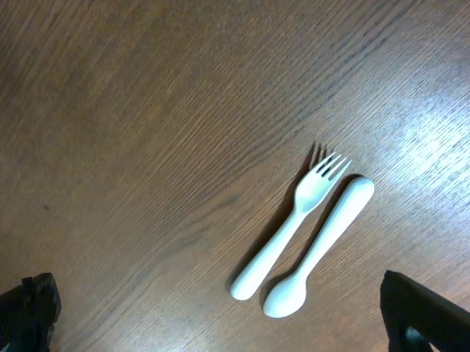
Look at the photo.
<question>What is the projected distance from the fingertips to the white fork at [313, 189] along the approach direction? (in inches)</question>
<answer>about 6.1 in</answer>
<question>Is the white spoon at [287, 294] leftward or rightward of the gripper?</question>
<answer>right</answer>
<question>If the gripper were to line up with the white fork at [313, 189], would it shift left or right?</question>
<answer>right</answer>
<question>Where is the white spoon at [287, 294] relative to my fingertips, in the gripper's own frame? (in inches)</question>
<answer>right 2.7 in, then down 5.9 in, then forward 5.8 in</answer>
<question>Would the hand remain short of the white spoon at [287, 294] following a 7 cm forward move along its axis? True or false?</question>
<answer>true</answer>
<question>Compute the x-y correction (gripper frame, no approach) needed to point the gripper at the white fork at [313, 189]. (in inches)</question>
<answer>right 3.2 in, then down 1.8 in</answer>
